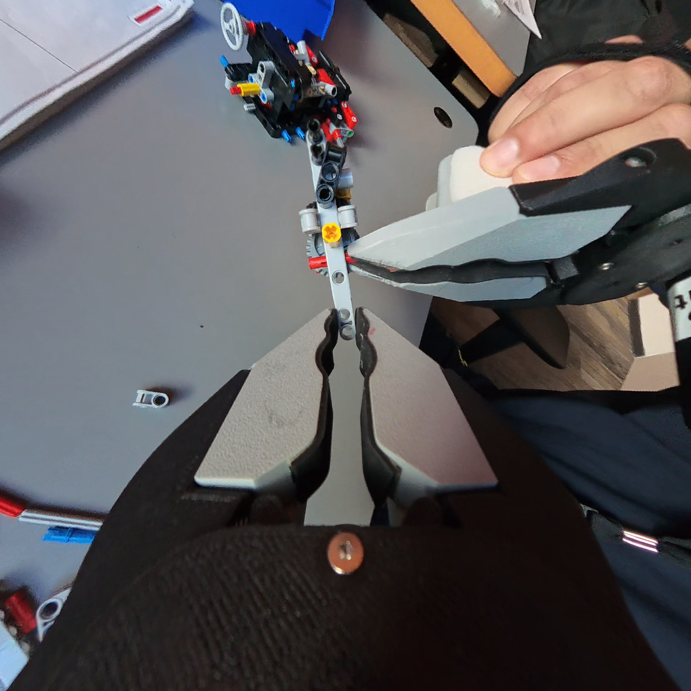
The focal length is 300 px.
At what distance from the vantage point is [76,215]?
6.80 inches

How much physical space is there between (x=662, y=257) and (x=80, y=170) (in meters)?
0.306

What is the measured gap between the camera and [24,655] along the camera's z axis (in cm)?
11.8

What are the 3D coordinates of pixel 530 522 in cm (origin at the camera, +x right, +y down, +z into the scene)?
(3.5, 3.3, 5.8)

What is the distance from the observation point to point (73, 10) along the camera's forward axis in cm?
20.0

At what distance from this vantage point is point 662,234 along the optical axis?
0.116 m

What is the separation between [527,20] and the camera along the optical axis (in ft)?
1.717

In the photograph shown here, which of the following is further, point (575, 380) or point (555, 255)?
point (575, 380)

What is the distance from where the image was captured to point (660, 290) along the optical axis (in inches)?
8.72

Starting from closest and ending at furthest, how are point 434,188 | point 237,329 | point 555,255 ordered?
point 555,255
point 237,329
point 434,188

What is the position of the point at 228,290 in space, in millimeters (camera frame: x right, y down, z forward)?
(-78, -37, 203)

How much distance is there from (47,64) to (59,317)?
0.527 ft

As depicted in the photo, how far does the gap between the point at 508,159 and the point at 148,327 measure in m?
0.197

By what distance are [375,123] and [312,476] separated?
0.389 m

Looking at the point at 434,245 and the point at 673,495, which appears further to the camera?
the point at 673,495

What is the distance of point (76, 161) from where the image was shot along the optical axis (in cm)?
18.0

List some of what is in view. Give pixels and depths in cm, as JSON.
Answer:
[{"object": "red axle", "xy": [317, 263], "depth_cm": 13.1}, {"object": "white wheel", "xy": [233, 20], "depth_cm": 20.9}, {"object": "grey worktop", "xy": [123, 232], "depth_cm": 18.2}, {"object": "loose grey connector", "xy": [151, 399], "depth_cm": 16.4}, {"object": "printed booklet", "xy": [64, 36], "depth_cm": 19.2}]

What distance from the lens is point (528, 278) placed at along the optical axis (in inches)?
5.60
